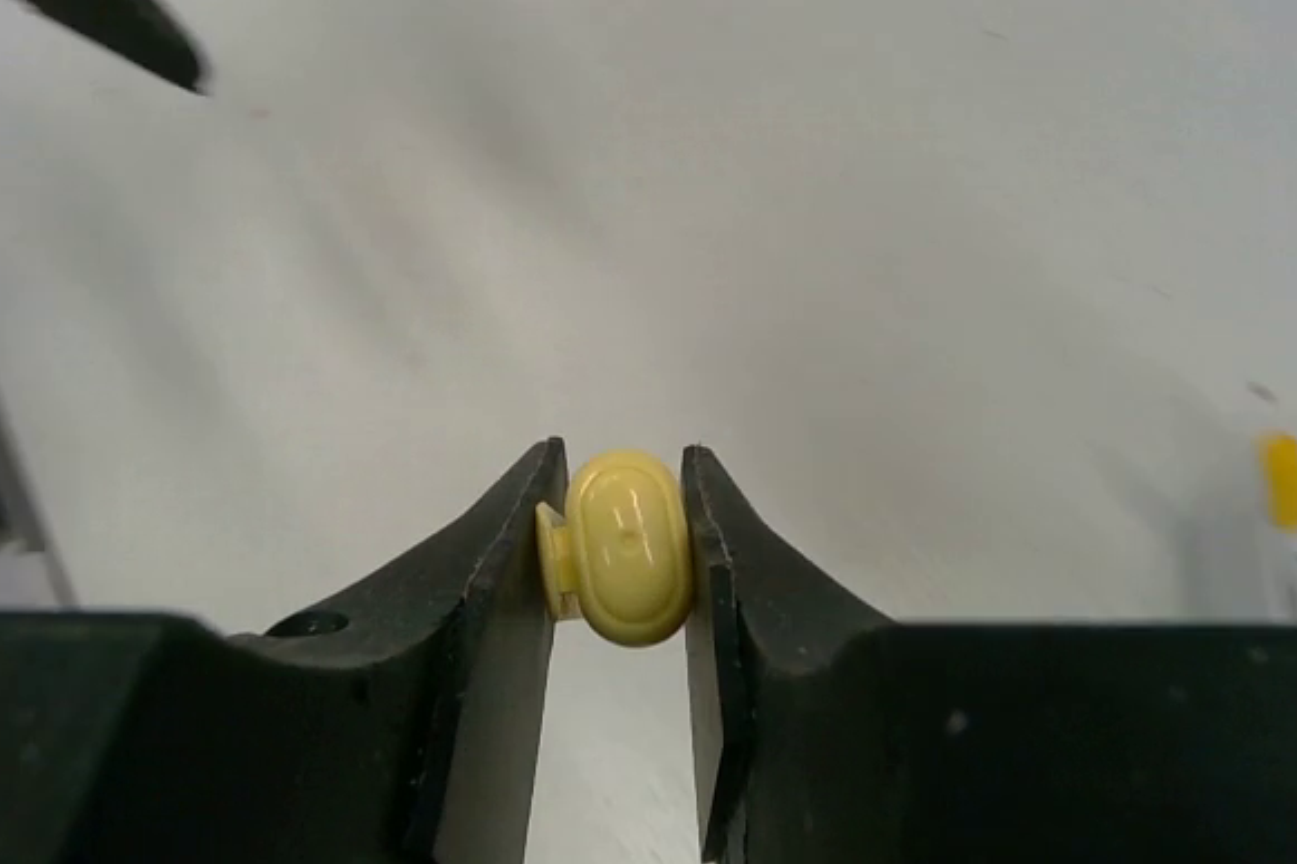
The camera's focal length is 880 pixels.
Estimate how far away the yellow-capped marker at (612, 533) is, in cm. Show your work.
Physical size ≈ 2.5 cm
Edges: (604, 454), (623, 643)
Size in pixels = √((623 - 604)² + (643 - 454)²) = 190 px
Depth = focal length × physical size / size in pixels = 880 × 2.5 / 190 = 11.6 cm
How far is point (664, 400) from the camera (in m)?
0.400
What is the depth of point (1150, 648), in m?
0.034
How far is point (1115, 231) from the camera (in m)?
0.387
